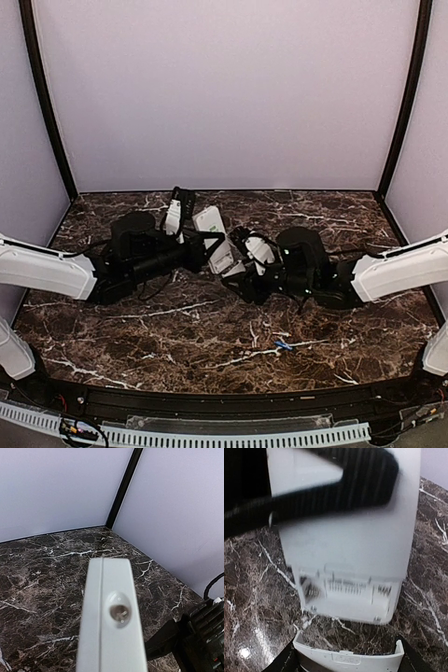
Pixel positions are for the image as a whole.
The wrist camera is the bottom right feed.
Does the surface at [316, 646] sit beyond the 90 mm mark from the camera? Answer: yes
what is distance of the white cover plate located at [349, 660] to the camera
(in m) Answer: about 0.07 m
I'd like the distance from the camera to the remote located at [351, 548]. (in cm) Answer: about 6 cm
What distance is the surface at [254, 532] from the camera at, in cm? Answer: about 37 cm
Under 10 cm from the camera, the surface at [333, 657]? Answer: yes
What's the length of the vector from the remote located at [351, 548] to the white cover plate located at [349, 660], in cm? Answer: about 5 cm
